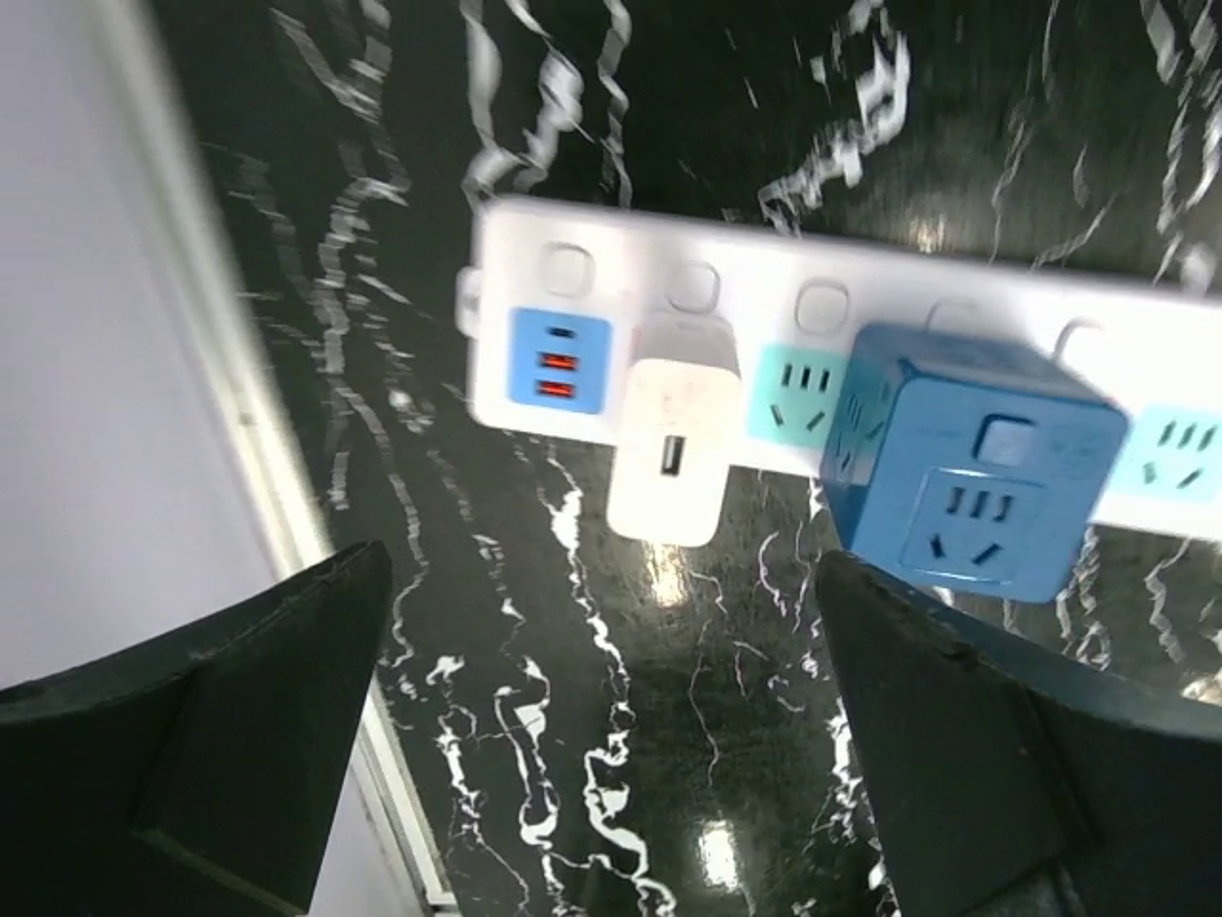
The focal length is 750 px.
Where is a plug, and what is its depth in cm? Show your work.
Pixel: (680, 419)
Opposite edges: (621, 420), (734, 438)
Size in the image = √((734 − 621)² + (438 − 420)²) = 114 px
True size ≈ 3.1 cm
Distance = focal length × true size ÷ size in the image = 750 × 3.1 ÷ 114 = 20.4 cm
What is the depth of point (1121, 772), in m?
0.061
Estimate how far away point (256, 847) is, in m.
0.095
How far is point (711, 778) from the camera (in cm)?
36.0
